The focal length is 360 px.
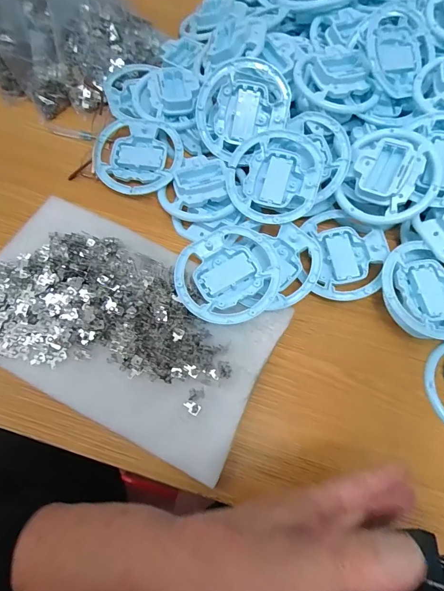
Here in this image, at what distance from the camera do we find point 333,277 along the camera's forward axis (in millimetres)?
395

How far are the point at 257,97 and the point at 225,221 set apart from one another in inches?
5.73

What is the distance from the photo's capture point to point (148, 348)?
0.348m

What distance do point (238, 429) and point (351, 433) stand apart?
0.365 ft

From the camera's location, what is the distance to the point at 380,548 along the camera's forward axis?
160 mm

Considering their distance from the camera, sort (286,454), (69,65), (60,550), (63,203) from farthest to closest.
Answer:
(69,65)
(63,203)
(286,454)
(60,550)

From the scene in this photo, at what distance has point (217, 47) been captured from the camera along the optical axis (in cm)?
46.3

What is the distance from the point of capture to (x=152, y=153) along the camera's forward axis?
0.452 meters

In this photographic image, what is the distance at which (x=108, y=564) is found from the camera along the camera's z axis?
198mm

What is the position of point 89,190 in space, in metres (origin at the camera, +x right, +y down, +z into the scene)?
(-0.176, -0.139, 0.478)

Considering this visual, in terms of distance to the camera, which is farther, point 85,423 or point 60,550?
point 85,423

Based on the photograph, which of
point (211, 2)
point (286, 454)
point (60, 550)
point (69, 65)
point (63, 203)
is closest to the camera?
point (60, 550)

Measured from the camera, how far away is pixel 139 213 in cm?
44.8

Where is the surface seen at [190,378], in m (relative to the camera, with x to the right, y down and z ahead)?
(-0.031, 0.080, 0.343)

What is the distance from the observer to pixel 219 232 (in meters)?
0.384

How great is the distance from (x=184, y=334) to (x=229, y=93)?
281mm

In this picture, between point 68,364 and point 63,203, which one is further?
point 63,203

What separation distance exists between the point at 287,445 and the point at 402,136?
0.346m

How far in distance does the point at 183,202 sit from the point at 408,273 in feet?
0.833

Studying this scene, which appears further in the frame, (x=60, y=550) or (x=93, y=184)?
(x=93, y=184)

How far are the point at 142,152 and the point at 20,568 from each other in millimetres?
421

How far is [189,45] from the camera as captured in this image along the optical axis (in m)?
0.536

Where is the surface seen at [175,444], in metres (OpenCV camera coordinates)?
(-0.042, 0.136, 0.324)
